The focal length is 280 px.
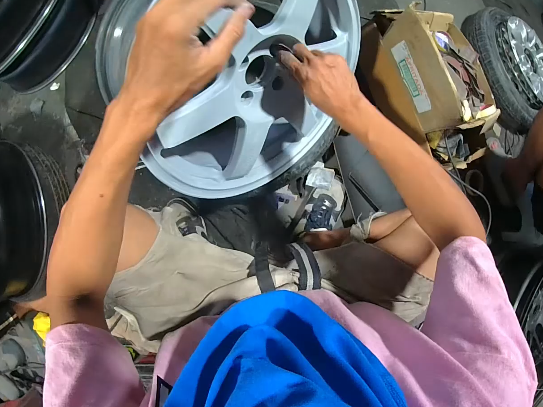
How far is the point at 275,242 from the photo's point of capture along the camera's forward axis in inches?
30.85

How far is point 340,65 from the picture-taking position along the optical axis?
0.366 m

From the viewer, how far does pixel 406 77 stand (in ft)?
1.929

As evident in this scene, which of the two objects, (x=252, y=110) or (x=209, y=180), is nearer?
(x=252, y=110)

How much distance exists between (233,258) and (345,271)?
206mm

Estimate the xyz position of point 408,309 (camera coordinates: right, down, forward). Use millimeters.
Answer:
(262, 194, 445)

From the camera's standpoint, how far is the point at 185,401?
0.569ft

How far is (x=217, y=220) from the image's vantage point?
2.503 ft

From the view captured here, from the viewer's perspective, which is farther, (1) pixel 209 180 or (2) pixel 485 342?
(1) pixel 209 180

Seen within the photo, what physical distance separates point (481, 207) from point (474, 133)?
0.318 meters

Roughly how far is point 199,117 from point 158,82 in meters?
0.169

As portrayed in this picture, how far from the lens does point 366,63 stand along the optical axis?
27.67 inches

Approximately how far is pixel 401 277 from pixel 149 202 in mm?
678

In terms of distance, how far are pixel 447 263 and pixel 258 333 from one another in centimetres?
22.0

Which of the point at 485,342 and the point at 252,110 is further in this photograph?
the point at 252,110

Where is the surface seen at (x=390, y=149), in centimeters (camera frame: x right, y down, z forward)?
(15.6, -7.1, 33.3)

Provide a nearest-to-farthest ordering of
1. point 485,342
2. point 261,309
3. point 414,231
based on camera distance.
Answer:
point 485,342 → point 261,309 → point 414,231

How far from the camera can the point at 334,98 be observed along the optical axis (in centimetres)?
37.1

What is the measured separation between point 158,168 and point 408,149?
1.115 feet

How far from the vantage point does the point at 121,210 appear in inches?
9.79

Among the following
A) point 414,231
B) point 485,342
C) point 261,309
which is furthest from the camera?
point 414,231

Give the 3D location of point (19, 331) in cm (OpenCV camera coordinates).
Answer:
(-125.6, 62.6, 81.7)

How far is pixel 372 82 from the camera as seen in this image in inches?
28.37
